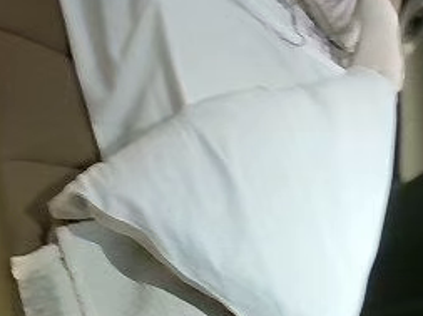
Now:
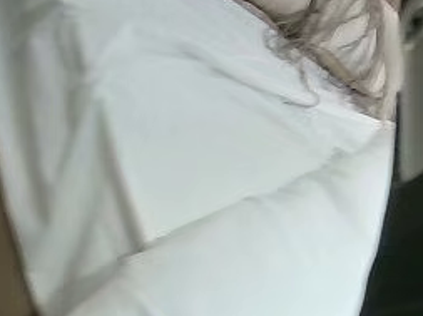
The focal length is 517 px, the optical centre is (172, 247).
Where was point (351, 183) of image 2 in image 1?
[328, 91]
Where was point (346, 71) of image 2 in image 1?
[328, 23]
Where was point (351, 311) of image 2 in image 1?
[320, 165]
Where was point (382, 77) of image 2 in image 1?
[357, 35]
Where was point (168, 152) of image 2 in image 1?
[202, 50]
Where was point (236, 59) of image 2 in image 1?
out of view
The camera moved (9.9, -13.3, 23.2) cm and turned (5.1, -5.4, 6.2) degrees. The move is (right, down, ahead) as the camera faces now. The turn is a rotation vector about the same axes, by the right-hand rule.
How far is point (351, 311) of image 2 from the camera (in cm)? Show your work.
In image 1: (320, 165)
Lens distortion: small
Corrected for the turn = (320, 165) rotated by (-5.1, 5.4, -6.2) degrees = (365, 191)
Parallax in y = 191 - 311 = -120 px
Pixels from centre = 191 - 247 = -56 px
Depth = (focal length · move down - pixels from centre · move ahead) / parallax = (517 · (-13.3) - (-56) · 23.2) / (-120) = (-6876.1 - (-1299.2)) / (-120) = -5576.9 / (-120) = 46.5 cm
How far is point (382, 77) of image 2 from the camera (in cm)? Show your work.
In image 1: (357, 35)
Lens distortion: small
Corrected for the turn = (357, 35) rotated by (-5.1, 5.4, -6.2) degrees = (385, 59)
Parallax in y = 59 - 77 = -18 px
Pixels from centre = 59 - 247 = -188 px
Depth = (focal length · move down - pixels from centre · move ahead) / parallax = (517 · (-13.3) - (-188) · 23.2) / (-18) = (-6876.1 - (-4361.6)) / (-18) = -2514.5 / (-18) = 139.7 cm
